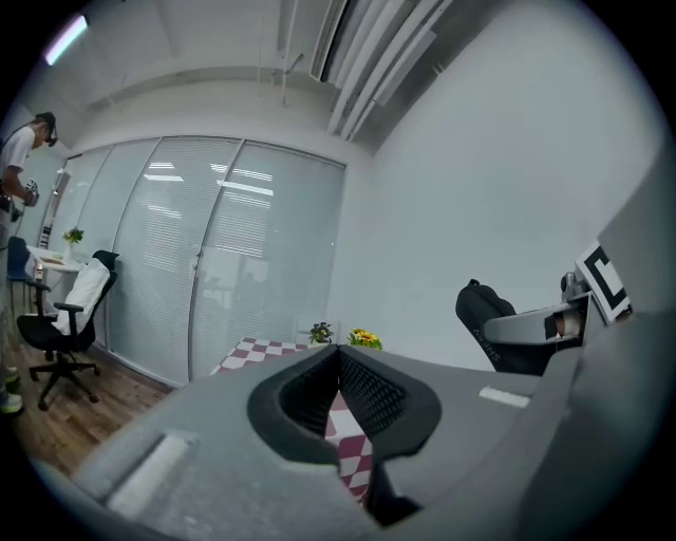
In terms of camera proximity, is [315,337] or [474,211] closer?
[474,211]

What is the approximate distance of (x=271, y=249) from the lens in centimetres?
120.2

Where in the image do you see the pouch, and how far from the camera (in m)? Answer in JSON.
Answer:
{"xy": [474, 308], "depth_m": 0.160}

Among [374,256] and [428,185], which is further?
[374,256]

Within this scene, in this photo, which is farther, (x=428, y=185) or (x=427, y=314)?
(x=428, y=185)

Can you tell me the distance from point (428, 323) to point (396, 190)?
0.937 m

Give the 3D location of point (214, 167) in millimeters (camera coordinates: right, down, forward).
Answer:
(-1118, -926, 1073)

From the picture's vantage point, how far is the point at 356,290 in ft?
4.491

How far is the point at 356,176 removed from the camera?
1.487 metres

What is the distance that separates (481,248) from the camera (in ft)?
1.556

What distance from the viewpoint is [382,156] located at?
136.8 cm

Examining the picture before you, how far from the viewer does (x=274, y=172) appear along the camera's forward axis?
125.1cm

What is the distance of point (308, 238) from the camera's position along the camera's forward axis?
130.3 cm

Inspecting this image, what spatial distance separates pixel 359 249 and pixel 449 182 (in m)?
0.895

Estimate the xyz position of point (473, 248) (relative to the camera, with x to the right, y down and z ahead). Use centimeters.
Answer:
(51.7, -8.1, 50.3)

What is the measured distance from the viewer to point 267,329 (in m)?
1.132

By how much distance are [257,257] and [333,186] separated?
3.107 ft

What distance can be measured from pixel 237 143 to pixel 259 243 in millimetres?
1088
